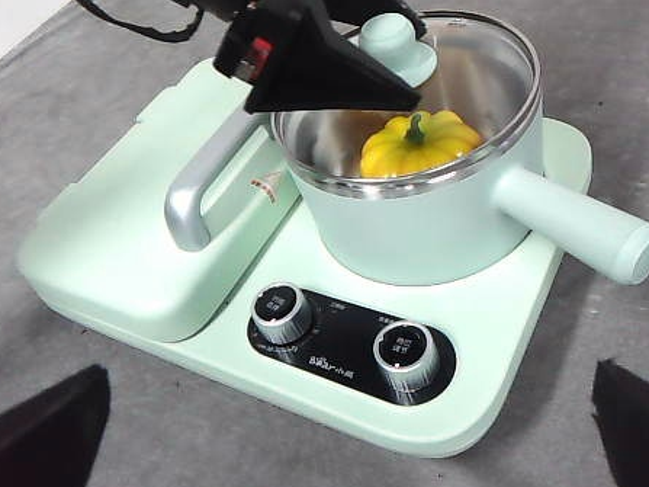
> Find the distance between the pumpkin @ (421, 143) and the camera. [m]
0.399 m.
> Find the distance between pixel (124, 199) and the camera. [m]
0.478 m.
> Find the distance between pixel (180, 285) and the camera. [m]
0.408 m.
> Find the distance between the lid @ (462, 47) and the camera. [m]
0.397 m.
> Find the distance between pixel (524, 18) and the camera. [m]
0.637 m.
> Find the distance between pixel (234, 288) and the camera. [m]
0.436 m.
